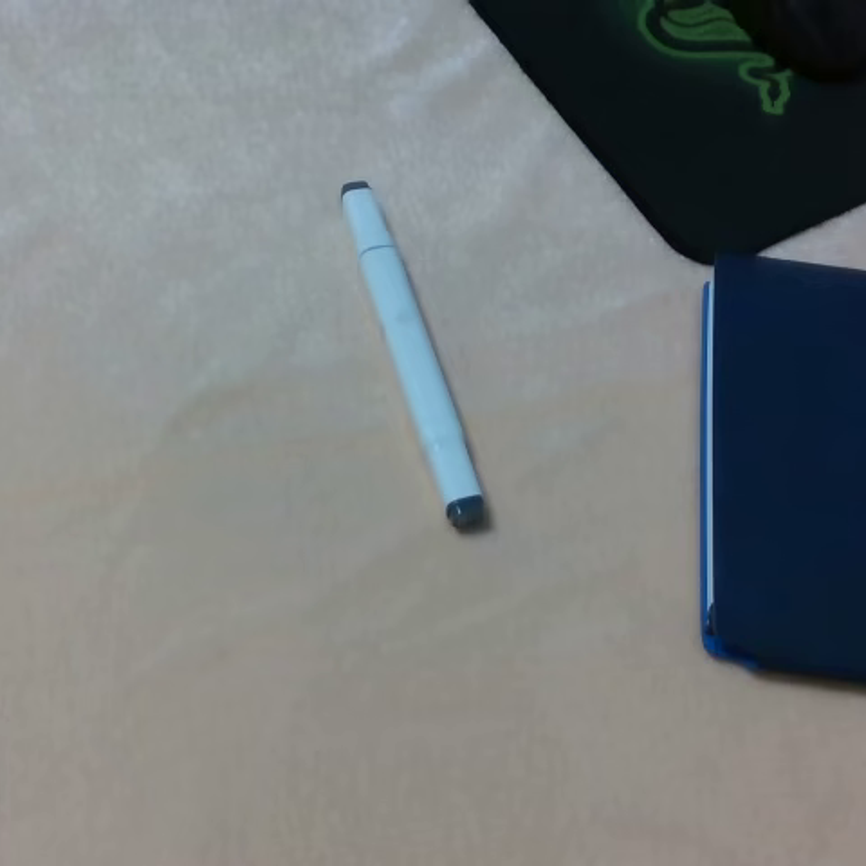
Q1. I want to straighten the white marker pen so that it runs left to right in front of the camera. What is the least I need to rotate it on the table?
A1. 73 degrees.

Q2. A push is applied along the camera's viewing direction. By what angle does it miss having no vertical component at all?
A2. 59 degrees.

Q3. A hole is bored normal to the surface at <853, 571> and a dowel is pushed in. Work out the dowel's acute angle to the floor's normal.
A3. 3 degrees.

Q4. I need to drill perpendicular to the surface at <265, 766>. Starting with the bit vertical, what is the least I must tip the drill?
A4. 0 degrees.

